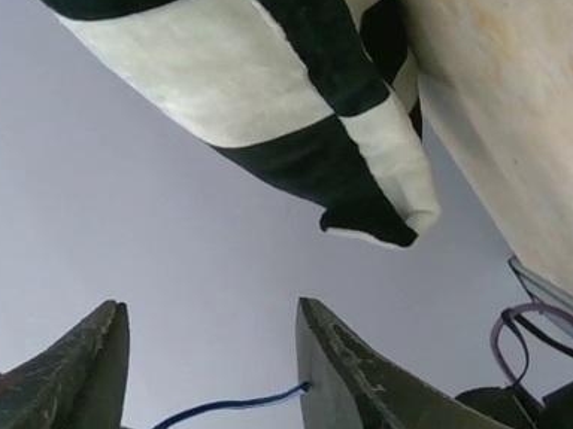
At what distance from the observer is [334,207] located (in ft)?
1.78

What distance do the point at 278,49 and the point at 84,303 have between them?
52.4cm

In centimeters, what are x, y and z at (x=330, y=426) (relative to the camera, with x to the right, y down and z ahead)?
(0.7, 3.6, 10.9)

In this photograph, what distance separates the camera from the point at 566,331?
56.4 centimetres

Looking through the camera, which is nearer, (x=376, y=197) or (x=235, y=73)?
(x=235, y=73)

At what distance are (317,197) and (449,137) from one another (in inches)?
7.05

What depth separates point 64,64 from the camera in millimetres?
777

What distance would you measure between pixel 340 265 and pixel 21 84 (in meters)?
0.46

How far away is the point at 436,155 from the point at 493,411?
0.37 meters

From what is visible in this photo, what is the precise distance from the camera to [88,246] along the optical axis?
2.613 ft

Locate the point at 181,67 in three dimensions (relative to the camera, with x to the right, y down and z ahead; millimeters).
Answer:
(-67, -93, 405)

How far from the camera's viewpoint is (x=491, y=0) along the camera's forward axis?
30.4 centimetres

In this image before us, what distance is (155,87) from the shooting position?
0.43 meters

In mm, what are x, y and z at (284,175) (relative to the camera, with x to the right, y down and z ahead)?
(-3, -31, 518)

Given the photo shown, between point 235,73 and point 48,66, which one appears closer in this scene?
point 235,73

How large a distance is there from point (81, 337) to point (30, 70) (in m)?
0.75

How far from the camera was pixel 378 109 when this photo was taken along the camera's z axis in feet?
1.48

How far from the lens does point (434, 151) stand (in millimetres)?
747

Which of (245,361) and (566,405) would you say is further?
(245,361)

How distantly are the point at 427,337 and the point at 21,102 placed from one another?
22.59 inches

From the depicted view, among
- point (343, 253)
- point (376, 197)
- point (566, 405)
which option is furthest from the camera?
point (343, 253)

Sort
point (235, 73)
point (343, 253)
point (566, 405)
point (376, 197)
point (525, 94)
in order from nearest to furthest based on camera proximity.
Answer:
point (525, 94) → point (235, 73) → point (566, 405) → point (376, 197) → point (343, 253)

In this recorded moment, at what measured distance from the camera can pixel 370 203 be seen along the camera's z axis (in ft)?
1.76
